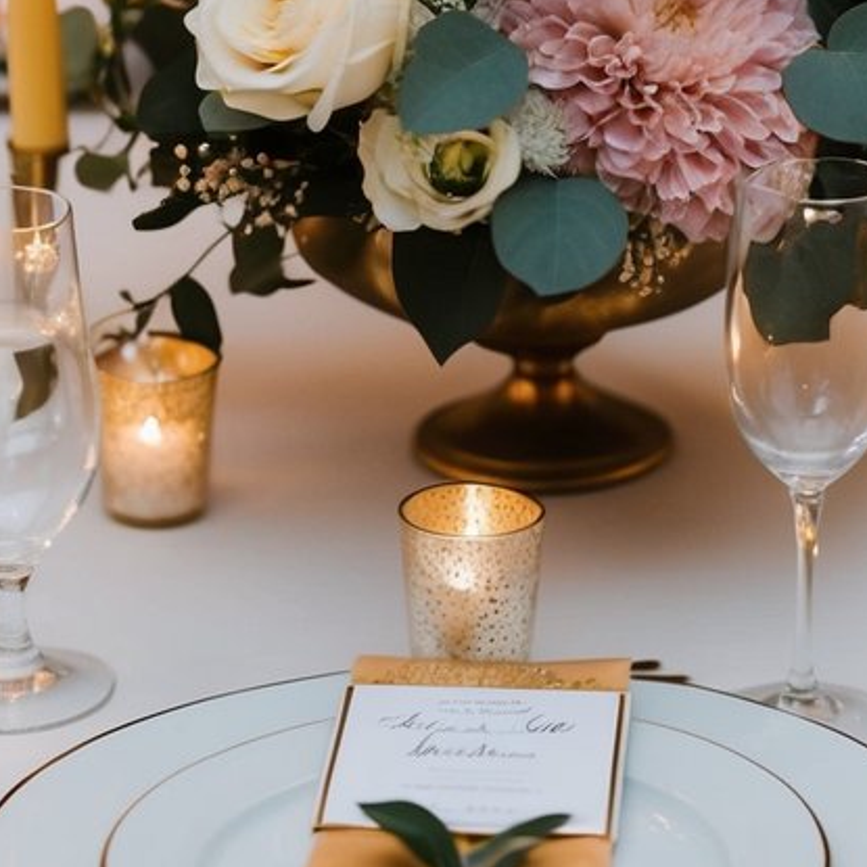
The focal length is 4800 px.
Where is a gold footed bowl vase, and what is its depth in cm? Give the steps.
Position in the image: (540, 368)
Edges: (299, 251), (665, 420)
Size in the image = √((665 − 299)² + (420 − 251)²) = 403 px
Real size ≈ 16.1 cm
Depth = focal length × real size ÷ size in the image = 4800 × 16.1 ÷ 403 = 191.8 cm
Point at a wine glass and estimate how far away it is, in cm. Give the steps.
Position in the image: (811, 368)
Edges: (801, 155), (826, 725)
Size in the image = √((826 − 801)² + (725 − 155)²) = 571 px
Real size ≈ 19.5 cm
Depth = focal length × real size ÷ size in the image = 4800 × 19.5 ÷ 571 = 163.9 cm
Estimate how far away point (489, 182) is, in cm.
173.4
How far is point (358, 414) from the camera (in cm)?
197.5
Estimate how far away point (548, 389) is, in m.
1.931
